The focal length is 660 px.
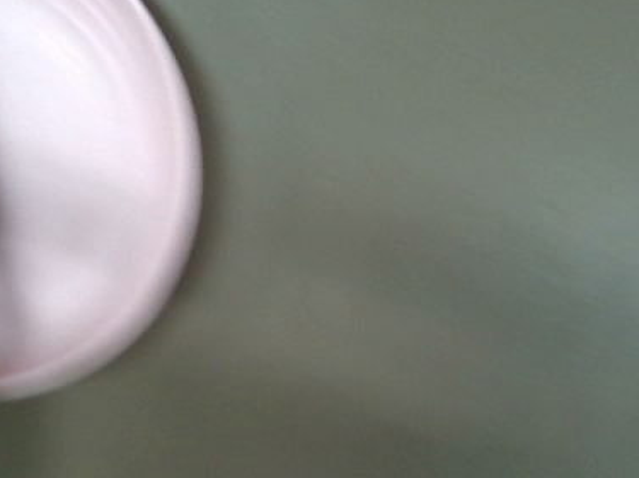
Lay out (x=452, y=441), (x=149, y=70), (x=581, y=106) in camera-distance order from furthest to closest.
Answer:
(x=452, y=441)
(x=581, y=106)
(x=149, y=70)

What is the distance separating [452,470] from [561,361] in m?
0.075

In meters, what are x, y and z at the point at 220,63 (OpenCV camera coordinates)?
(-0.040, -0.072, 0.283)

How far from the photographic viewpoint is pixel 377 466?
31.1 cm

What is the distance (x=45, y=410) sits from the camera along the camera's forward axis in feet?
0.992

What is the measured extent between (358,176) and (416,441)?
130mm

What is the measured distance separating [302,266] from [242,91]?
78 mm

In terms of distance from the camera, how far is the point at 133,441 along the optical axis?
1.004ft

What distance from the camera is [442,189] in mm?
293

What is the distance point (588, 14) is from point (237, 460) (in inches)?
9.97

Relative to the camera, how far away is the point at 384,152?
0.952ft

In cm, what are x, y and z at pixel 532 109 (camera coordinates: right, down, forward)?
(9.2, -5.5, 28.9)

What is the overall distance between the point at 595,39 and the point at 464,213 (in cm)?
9.1

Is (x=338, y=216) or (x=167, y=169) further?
(x=338, y=216)

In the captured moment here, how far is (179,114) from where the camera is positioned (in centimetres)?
26.3

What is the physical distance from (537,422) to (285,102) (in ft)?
0.626

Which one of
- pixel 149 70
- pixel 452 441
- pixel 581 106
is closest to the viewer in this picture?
pixel 149 70

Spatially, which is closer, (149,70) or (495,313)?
(149,70)

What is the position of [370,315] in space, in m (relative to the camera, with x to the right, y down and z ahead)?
(0.023, 0.035, 0.300)

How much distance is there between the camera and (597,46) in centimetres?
28.6

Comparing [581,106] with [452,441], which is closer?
[581,106]

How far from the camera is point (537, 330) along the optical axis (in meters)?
0.304

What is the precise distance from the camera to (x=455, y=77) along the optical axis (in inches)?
11.28
